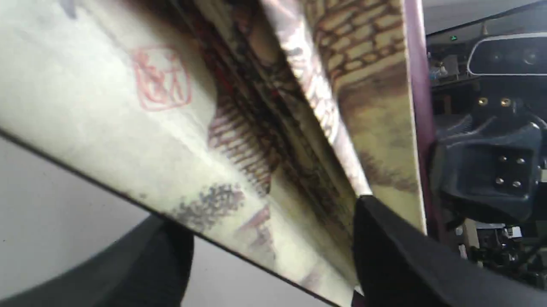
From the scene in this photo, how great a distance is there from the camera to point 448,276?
0.071 meters

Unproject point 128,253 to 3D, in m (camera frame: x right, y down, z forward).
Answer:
(-0.030, 0.026, 0.082)

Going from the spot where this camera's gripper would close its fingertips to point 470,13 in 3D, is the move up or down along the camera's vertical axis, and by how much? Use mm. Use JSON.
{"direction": "up", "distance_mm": 745}

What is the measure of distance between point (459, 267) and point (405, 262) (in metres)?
0.011

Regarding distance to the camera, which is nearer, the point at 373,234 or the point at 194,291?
the point at 373,234

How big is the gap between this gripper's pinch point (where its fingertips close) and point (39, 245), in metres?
0.183

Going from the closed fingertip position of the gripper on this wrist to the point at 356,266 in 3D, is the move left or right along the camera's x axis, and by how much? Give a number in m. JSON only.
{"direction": "right", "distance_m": 0.025}

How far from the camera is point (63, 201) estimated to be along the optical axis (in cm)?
25.0

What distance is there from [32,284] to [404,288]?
226mm

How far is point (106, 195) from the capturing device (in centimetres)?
27.9

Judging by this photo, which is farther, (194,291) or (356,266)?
(194,291)

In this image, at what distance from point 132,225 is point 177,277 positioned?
0.681 ft

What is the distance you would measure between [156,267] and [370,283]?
5.8 centimetres

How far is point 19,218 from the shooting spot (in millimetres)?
226

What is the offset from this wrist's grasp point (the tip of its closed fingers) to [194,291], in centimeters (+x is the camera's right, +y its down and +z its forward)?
(-6.7, 11.0, 21.5)

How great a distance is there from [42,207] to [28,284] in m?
0.044

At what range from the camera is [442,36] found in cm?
245.8

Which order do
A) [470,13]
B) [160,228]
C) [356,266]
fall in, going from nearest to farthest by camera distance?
[160,228] → [356,266] → [470,13]

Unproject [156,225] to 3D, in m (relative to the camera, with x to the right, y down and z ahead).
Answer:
(-0.028, 0.024, 0.096)

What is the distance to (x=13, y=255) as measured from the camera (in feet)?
0.719

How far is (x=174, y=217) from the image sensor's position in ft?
0.277

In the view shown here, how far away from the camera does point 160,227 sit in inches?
3.75

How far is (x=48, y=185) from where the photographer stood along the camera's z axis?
0.244m

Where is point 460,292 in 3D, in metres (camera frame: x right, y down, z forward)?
(0.032, 0.027, 0.065)

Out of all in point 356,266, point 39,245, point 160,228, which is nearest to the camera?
point 160,228

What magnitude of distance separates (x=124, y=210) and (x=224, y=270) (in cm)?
13.2
